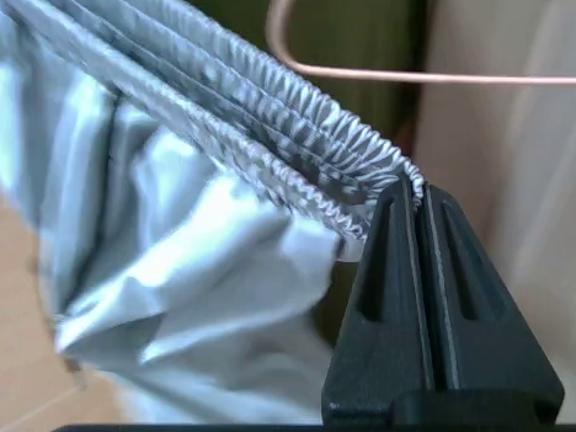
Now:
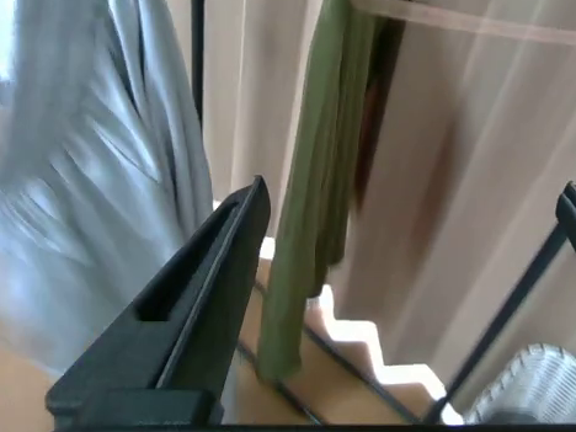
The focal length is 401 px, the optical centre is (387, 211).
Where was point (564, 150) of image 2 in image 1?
out of view
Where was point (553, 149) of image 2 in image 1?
out of view
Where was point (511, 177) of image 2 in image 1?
out of view
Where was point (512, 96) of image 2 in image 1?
out of view
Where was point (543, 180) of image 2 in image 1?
out of view
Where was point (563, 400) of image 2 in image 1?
out of view
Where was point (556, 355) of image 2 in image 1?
out of view
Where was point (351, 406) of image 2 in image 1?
out of view
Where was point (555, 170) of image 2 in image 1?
out of view
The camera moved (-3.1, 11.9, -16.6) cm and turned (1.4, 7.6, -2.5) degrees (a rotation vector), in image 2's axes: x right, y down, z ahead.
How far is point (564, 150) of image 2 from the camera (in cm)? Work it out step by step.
Match in image 1: out of view, so can't triangulate
Estimated depth: about 58.6 cm
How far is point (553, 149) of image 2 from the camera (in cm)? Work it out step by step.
Match in image 1: out of view, so can't triangulate
Estimated depth: about 59.8 cm
